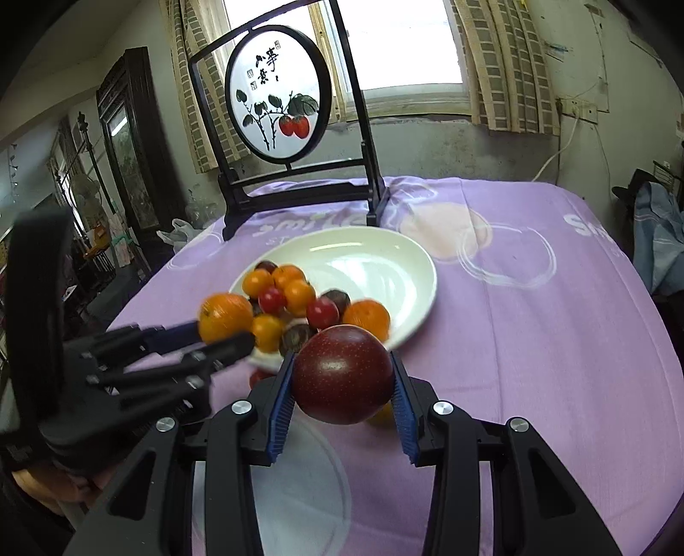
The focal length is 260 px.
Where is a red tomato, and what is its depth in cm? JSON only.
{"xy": [321, 311], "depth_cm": 23.7}
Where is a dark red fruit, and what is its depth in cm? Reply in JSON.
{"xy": [343, 377], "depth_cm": 9.0}
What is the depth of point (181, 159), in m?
1.229
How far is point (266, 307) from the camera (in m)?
0.265
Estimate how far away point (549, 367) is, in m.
0.179
